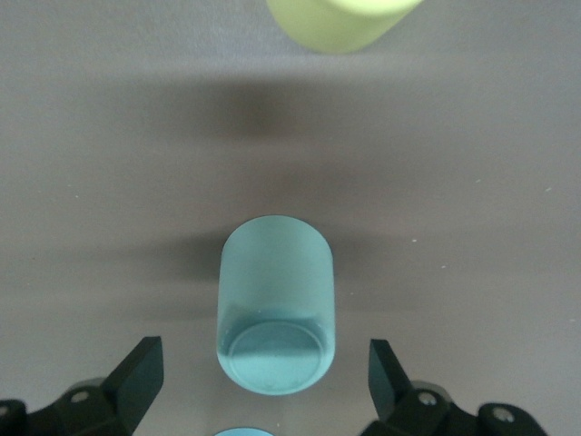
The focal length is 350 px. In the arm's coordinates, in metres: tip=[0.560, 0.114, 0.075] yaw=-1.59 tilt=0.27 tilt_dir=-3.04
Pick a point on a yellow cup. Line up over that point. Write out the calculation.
Yellow cup: pixel (328, 26)
Spot straight below the gripper: (269, 347)
Offset right in the image ≈ 0.027 m
Offset up in the image ≈ 0.136 m
Image right, in the arm's axes = (cos(yaw), sin(yaw)) = (cos(-1.59), sin(-1.59)) = (-0.019, -1.000)
Image up, in the arm's axes = (-sin(yaw), cos(yaw)) = (1.000, -0.019)
Move = offset right × image right + offset up × image up = 0.027 × (-0.019, -1.000) + 0.136 × (1.000, -0.019) = (0.135, -0.030) m
New position = tip + move = (0.560, 0.114) + (0.135, -0.030) = (0.695, 0.084) m
Length of the move = √(0.135² + (-0.030)²) = 0.138 m
Lined up before moving (within 0.02 m)? 0.138 ≥ 0.02, so no
